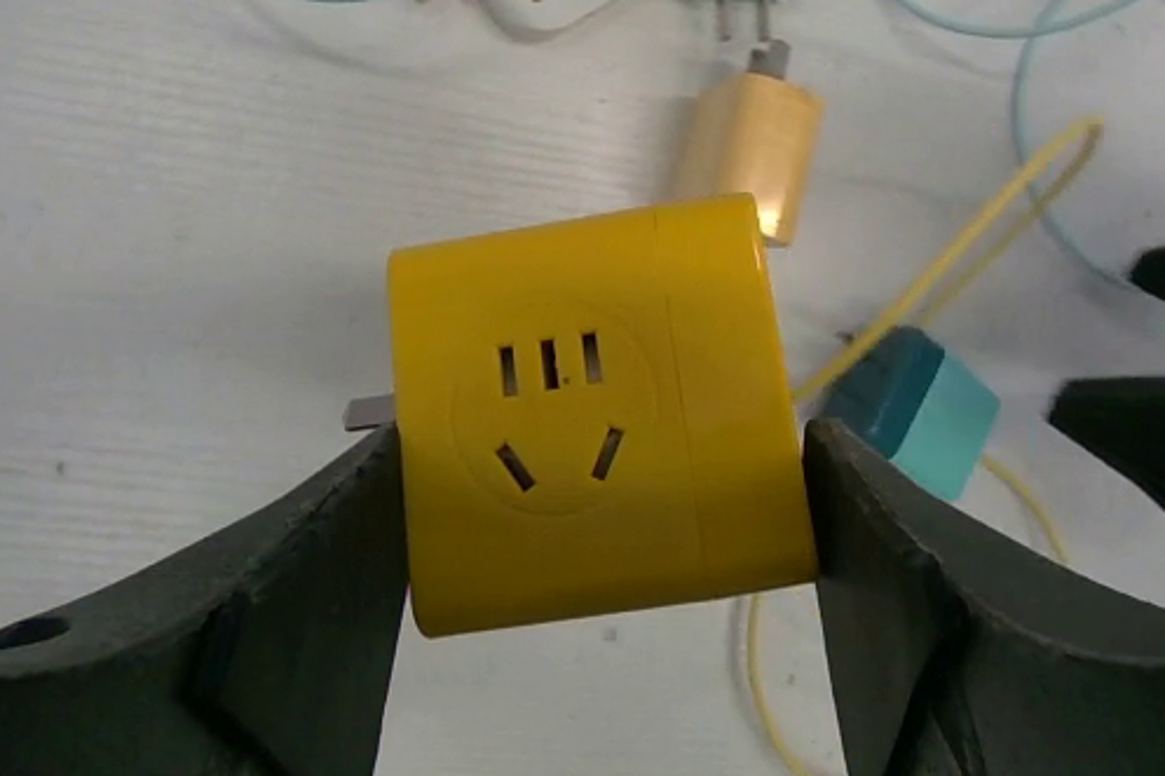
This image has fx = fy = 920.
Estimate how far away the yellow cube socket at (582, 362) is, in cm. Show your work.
Physical size ≈ 5.6 cm
Endpoints: (563, 222), (618, 610)
Size in pixels = √((618 - 563)² + (610 - 222)²) = 392 px
Distance = focal length × physical size / size in pixels = 920 × 5.6 / 392 = 13.1 cm
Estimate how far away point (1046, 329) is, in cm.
32.7
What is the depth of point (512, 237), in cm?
13.6
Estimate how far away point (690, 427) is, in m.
0.13
